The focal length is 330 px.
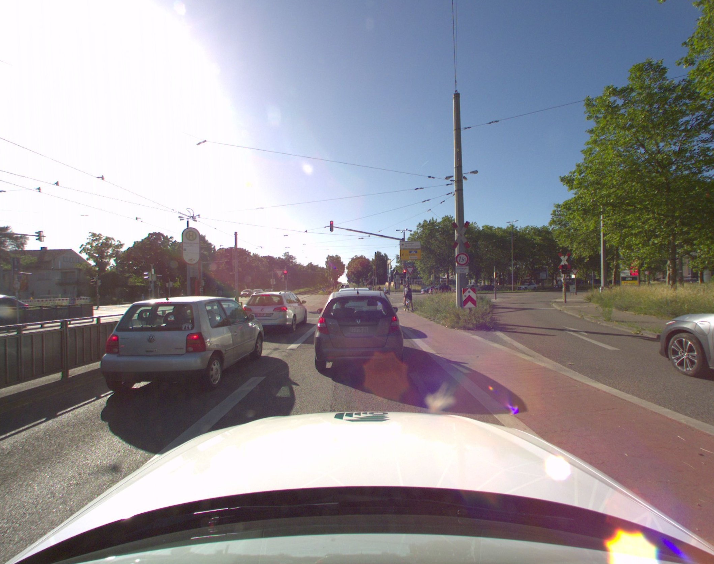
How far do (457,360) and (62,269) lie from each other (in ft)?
334

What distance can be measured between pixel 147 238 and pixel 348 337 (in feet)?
239

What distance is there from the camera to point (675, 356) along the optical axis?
590 cm

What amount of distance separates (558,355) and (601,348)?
1.77 m

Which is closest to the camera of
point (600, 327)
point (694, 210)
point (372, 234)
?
point (600, 327)

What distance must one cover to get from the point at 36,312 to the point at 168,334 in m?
15.3

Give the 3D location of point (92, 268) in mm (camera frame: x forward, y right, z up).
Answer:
(65127, -52627, 2575)

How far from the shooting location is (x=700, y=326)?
17.6 ft

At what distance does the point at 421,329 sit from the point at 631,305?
1239 cm

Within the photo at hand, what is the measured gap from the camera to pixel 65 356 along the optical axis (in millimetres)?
5597

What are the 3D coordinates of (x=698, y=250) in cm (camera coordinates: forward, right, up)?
(1801, 1875, 170)

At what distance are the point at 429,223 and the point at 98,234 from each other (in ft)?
227

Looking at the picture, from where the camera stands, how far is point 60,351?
216 inches

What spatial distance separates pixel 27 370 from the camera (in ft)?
16.3

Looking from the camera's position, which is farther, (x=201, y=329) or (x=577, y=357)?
(x=577, y=357)

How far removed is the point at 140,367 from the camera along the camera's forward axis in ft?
15.4

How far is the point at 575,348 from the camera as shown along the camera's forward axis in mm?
8112

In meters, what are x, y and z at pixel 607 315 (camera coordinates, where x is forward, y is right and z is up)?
(13.48, 10.31, -1.39)

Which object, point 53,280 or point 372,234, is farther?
point 53,280

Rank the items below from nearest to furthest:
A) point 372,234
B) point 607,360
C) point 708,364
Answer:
1. point 708,364
2. point 607,360
3. point 372,234

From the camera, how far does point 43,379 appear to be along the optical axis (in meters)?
5.37

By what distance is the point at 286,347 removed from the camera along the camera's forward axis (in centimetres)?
878

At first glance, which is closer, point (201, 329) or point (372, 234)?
point (201, 329)
